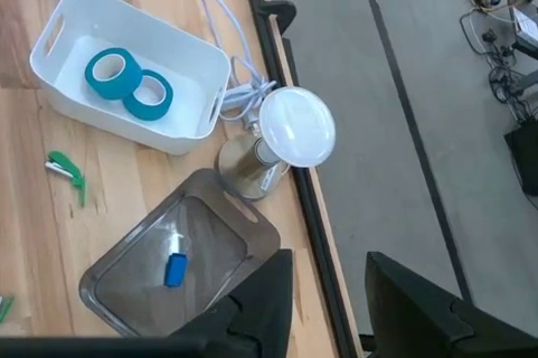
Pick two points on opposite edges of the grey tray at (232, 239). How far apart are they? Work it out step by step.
True size ≈ 21.0 cm
Opposite edges: (111, 325), (246, 201)
Size in the image = √((246 − 111)² + (325 − 201)²) = 183 px
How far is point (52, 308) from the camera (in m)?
0.388
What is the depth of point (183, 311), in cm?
45.0
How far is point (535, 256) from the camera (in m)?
2.466
